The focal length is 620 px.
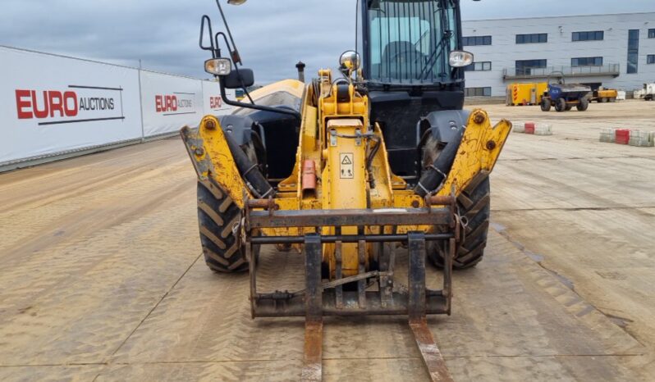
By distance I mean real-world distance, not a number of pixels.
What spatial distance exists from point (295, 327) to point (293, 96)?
11.0 feet

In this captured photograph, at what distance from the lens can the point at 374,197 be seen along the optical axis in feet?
14.5

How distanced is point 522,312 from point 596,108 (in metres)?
41.8

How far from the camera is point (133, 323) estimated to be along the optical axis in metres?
4.35

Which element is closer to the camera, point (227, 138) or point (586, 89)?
point (227, 138)

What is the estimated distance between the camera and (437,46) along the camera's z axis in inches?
242

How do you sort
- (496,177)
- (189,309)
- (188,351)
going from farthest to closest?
(496,177) > (189,309) > (188,351)

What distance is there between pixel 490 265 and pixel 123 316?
318cm

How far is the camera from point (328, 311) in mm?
3996

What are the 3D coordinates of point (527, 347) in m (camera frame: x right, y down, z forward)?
(1.23, 0.96, 3.79)

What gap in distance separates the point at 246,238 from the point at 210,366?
2.67 feet

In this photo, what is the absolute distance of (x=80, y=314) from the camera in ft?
15.0

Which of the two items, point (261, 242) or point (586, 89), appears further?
point (586, 89)

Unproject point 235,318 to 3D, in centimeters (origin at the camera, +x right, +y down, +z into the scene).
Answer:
(-65, 90, 436)

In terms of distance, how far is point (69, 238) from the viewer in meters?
7.16

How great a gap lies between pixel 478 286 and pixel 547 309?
65 centimetres

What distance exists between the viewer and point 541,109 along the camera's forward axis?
4247 centimetres

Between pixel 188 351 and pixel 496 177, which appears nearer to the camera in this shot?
pixel 188 351

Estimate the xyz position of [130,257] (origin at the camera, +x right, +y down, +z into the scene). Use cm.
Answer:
(-197, 67, 619)

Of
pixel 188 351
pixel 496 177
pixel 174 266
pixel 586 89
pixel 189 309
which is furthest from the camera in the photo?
pixel 586 89

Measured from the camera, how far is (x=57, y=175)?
1341 centimetres

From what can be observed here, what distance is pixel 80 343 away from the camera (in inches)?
158

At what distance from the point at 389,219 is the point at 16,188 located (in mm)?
9909
